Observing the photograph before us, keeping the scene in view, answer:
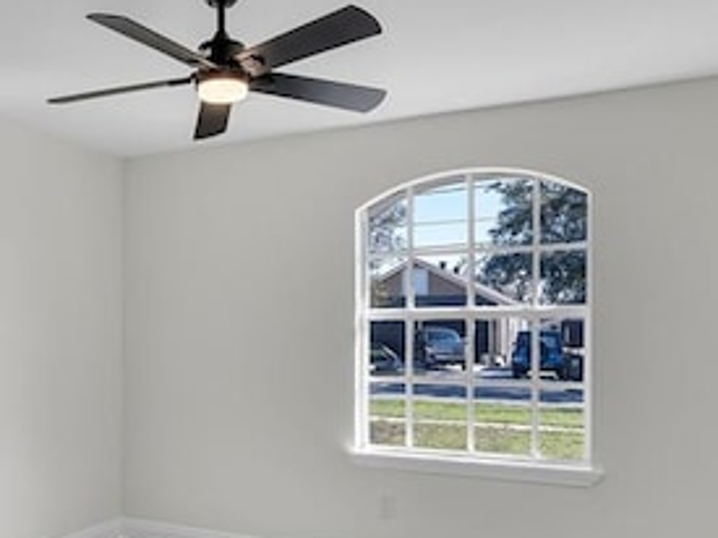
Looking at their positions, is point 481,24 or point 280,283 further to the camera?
point 280,283

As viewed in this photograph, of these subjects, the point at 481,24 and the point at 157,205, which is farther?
the point at 157,205

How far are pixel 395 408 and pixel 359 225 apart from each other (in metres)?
1.07

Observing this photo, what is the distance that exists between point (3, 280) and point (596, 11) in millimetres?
3102

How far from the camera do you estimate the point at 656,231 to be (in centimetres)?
409

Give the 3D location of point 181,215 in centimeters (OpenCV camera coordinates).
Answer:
(-116, -34, 498)

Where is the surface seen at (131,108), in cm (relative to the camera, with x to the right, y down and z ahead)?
(-119, -83, 400)

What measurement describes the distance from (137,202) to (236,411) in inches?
61.1

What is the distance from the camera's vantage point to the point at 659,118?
412 cm

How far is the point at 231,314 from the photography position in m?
4.83

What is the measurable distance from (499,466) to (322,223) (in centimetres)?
166

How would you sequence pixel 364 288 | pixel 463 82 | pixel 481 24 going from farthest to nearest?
pixel 364 288 → pixel 463 82 → pixel 481 24

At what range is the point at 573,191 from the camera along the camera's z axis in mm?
4330

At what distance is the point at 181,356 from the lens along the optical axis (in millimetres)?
4930

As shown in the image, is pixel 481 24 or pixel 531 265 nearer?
pixel 481 24

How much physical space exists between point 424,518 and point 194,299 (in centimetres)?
192

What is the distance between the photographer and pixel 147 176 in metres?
5.10

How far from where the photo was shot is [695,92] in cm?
407

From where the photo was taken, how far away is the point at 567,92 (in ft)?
13.7

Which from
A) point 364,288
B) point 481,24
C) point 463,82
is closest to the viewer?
point 481,24

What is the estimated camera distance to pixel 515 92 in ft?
13.6

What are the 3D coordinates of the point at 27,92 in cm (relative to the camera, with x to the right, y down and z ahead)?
(-163, -87, 369)

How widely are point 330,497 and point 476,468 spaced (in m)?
0.86
